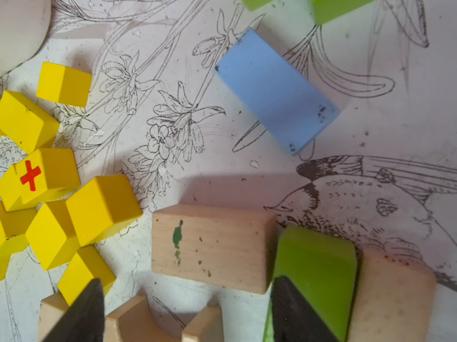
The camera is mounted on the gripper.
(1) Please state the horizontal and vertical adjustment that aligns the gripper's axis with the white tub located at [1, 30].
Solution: 13.7 cm to the left; 5.3 cm up
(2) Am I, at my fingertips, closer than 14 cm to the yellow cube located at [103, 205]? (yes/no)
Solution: Yes
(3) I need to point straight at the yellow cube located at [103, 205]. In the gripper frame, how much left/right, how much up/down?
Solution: 5.0 cm to the left; 2.6 cm down
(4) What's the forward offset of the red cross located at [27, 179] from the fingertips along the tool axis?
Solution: Around 10.5 cm
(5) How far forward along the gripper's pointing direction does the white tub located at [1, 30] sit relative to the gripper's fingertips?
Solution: Around 15.7 cm
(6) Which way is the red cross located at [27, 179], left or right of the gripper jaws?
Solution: Left
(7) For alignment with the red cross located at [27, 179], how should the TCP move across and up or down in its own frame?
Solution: 11.2 cm to the left; 3.3 cm down
